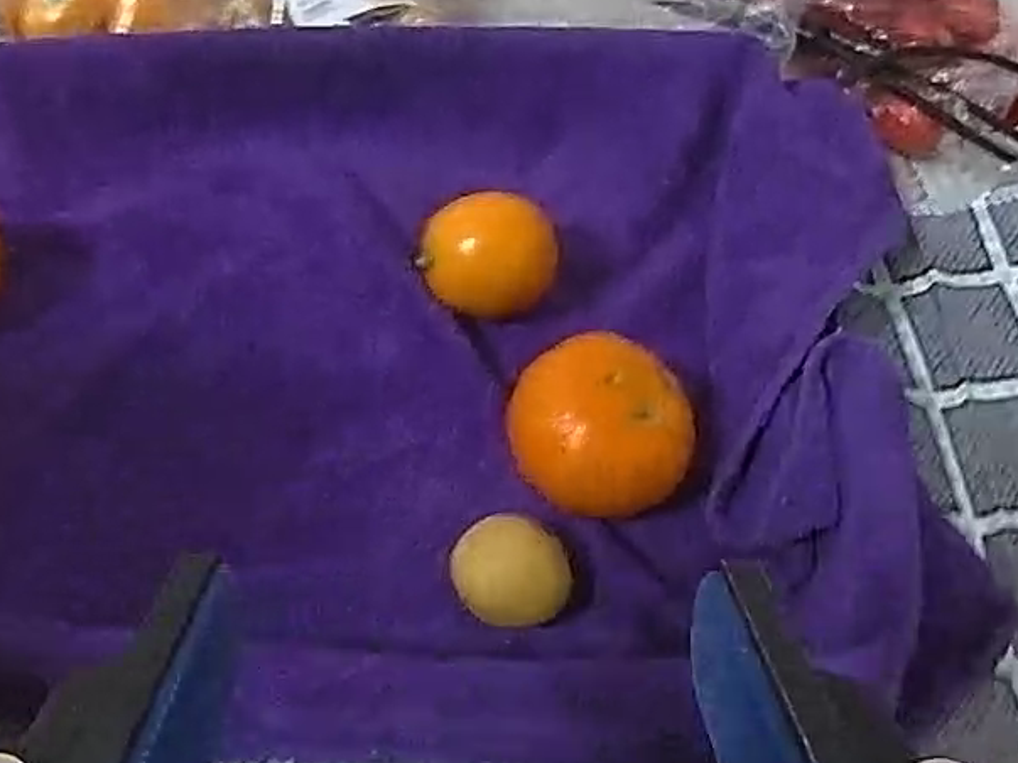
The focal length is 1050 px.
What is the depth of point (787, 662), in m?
0.09
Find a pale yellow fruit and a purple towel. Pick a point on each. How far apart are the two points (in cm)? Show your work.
Pale yellow fruit: pixel (509, 566), depth: about 21.0 cm
Purple towel: pixel (216, 360), depth: about 27.1 cm
Offset in the image plane: about 8.5 cm
Depth offset = 27.1 - 21.0 = 6.1 cm
Distance = sqrt(offset in the image plane^2 + depth offset^2) = sqrt(8.5^2 + 6.1^2) = 10.5 cm
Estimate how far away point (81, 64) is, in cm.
31.9
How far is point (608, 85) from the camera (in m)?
0.31
